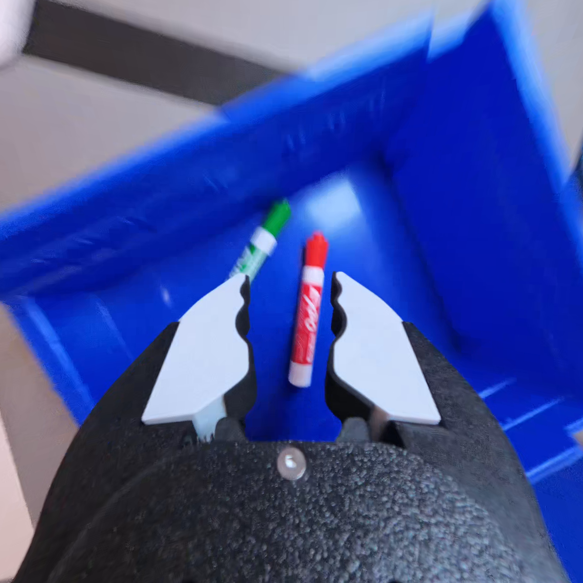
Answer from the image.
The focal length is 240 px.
please estimate depth for pixel 52,162
(A) 10 centimeters
(B) 19 centimeters
Answer: (B) 19 centimeters
What's the z-distance of pixel 16,373 from the camera?
(A) 14 centimeters
(B) 20 centimeters
(C) 10 centimeters
Answer: (B) 20 centimeters
Which of pixel 74,84 and pixel 514,121 is the camera farther from?
(A) pixel 74,84
(B) pixel 514,121
Answer: (A) pixel 74,84
